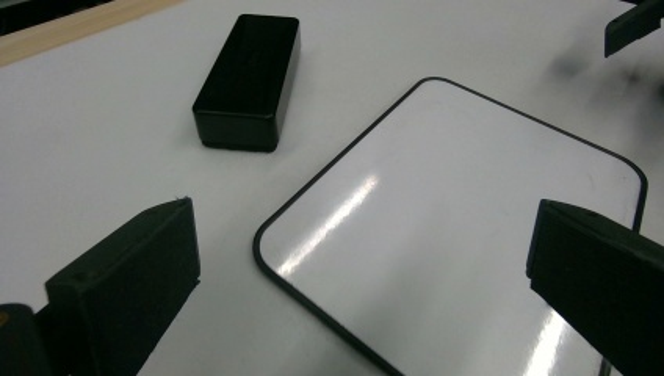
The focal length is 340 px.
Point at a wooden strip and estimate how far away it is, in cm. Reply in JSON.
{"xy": [47, 35], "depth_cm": 29.1}
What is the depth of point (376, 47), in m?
0.30
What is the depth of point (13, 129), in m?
0.22
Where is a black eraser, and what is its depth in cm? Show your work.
Pixel: (240, 104)
Endpoints: (210, 72), (288, 90)
Apparent size = √((288 - 210)² + (90 - 72)²) = 80 px
Actual size ≈ 5.1 cm
Depth = focal length × actual size / apparent size = 340 × 5.1 / 80 = 21.7 cm
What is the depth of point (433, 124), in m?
0.24
